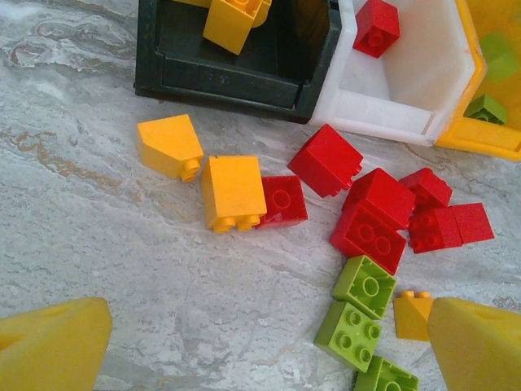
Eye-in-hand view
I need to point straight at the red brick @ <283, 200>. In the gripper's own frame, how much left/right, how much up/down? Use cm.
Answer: Right by 1.0 cm / down by 2.4 cm.
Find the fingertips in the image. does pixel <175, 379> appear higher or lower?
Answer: Lower.
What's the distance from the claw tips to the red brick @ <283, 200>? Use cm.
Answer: ~12.6 cm.
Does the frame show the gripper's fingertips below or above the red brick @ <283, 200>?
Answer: Below.
